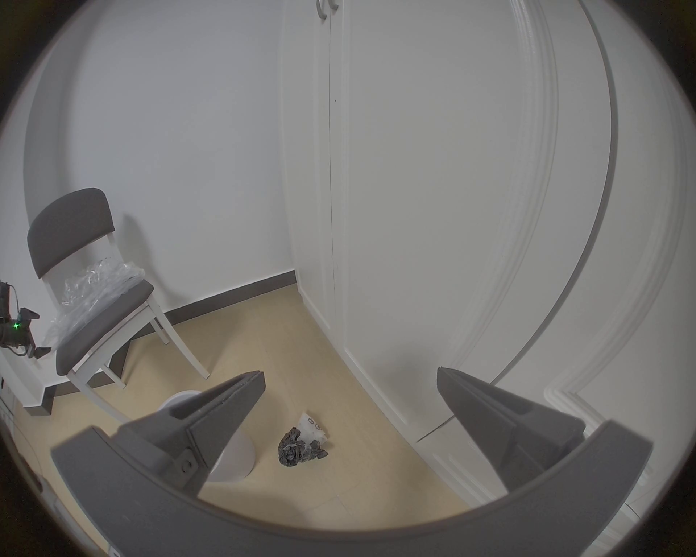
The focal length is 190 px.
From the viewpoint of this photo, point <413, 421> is thirty-six centimetres away.
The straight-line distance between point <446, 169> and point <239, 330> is ninety-seven centimetres.
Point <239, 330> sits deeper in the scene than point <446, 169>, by sixty-five centimetres.
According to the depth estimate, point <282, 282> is one hundred nine centimetres from the camera.
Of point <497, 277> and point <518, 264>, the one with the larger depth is point <497, 277>.
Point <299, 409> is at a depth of fifty-four centimetres.
